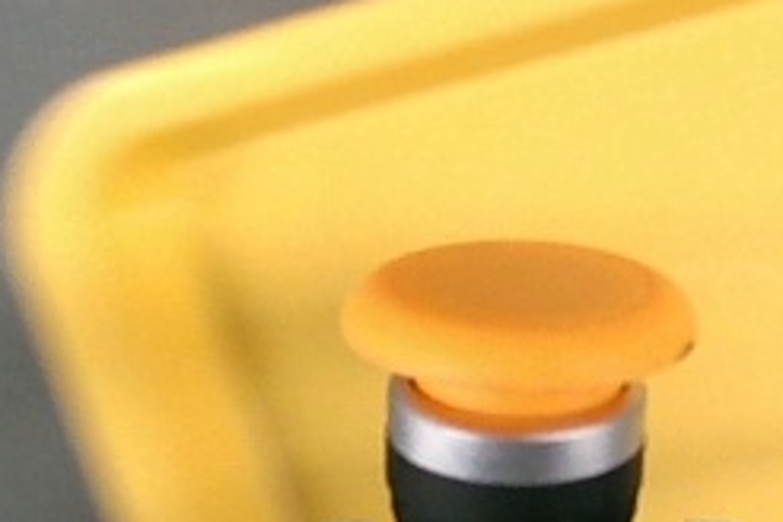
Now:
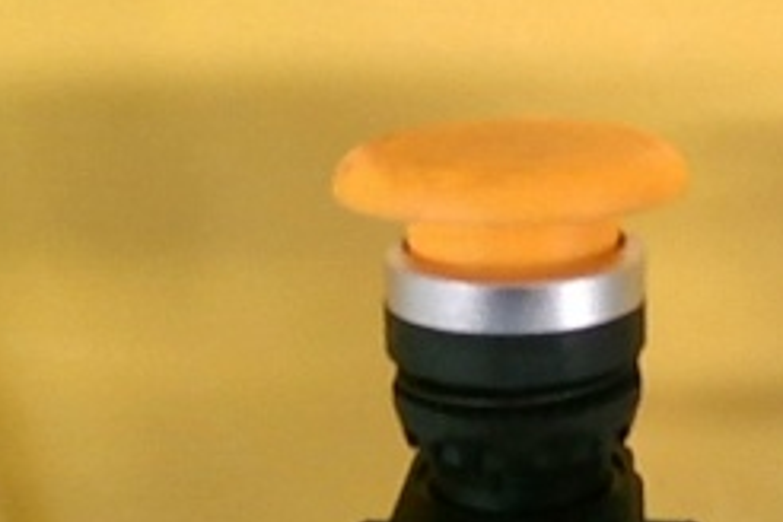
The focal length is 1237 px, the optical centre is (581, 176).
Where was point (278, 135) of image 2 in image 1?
out of view
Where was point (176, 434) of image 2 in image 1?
out of view
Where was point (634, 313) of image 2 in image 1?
moved
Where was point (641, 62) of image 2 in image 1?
out of view
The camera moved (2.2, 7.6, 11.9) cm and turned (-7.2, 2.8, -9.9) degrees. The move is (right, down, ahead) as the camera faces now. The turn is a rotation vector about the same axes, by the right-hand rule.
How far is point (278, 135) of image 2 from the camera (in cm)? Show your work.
Same point in image 1: out of view, so can't triangulate
Depth ≈ 20.1 cm
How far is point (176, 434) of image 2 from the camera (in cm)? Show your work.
Same point in image 1: out of view, so can't triangulate
Depth ≈ 22.0 cm
